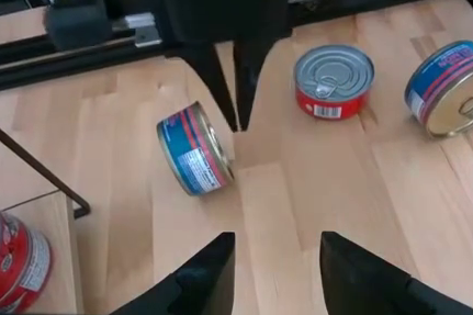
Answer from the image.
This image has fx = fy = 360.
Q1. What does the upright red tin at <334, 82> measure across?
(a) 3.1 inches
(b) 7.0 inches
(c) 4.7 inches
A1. (a)

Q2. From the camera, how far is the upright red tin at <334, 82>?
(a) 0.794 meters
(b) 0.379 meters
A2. (b)

